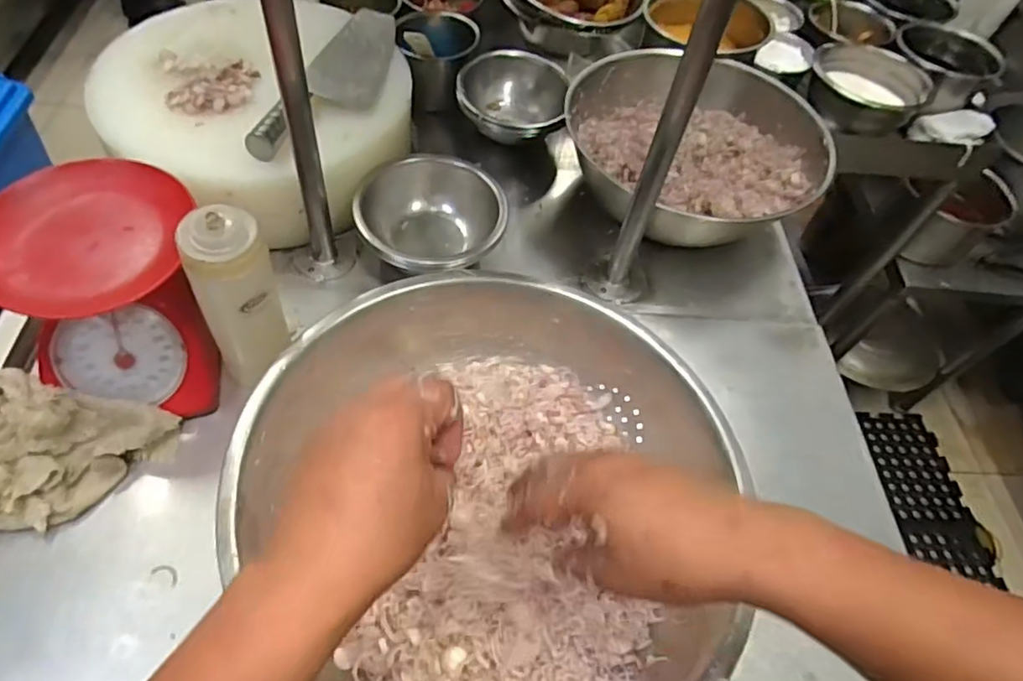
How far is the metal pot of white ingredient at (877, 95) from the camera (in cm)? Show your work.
Endpoints: (807, 89), (933, 89)
Physical span ~ 19.6 cm
Span in pixels = 933 - 807 = 126 px
Focal length ~ 620 px
Depth = focal length * physical span / span in pixels = 620 * 19.6 / 126 = 96.4 cm
